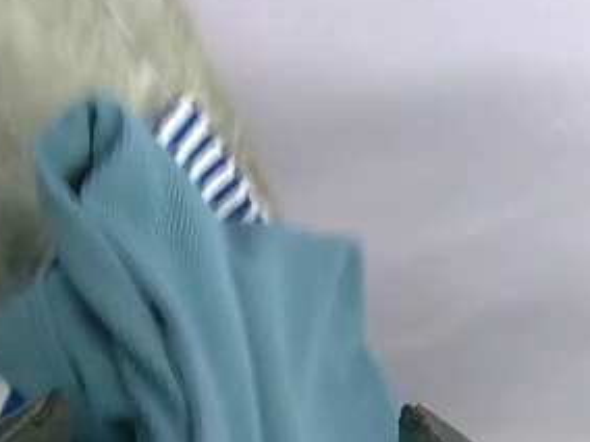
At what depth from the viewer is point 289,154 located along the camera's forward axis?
1.312 feet

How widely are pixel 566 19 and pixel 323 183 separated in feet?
0.425

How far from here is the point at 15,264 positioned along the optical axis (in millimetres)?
223

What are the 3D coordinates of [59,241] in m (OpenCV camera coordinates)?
(-0.056, 0.005, 0.192)

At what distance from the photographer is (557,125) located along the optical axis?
36.0 cm

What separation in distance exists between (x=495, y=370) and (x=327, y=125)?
16.2 centimetres

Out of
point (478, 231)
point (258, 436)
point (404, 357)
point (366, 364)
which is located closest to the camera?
point (258, 436)

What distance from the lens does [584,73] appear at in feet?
1.138

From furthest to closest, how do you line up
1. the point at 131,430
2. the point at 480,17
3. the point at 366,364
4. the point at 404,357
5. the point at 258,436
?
the point at 404,357, the point at 480,17, the point at 366,364, the point at 258,436, the point at 131,430

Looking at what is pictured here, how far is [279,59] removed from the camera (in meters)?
0.378

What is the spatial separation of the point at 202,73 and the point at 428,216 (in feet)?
0.424

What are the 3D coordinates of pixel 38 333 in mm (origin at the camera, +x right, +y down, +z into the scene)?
(-61, 26, 188)

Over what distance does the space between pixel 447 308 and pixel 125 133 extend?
260mm

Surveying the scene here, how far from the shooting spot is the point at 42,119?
248 mm

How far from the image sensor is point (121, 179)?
19.7 centimetres

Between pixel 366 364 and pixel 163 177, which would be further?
pixel 366 364

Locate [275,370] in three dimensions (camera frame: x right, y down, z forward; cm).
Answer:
(-0.6, 4.5, 24.3)

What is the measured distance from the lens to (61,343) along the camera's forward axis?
187 mm

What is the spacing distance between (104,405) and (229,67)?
230mm

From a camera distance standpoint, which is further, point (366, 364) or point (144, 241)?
point (366, 364)

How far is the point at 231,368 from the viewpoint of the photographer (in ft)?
0.686

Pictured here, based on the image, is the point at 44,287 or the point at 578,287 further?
the point at 578,287

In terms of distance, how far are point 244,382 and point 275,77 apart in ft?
0.662
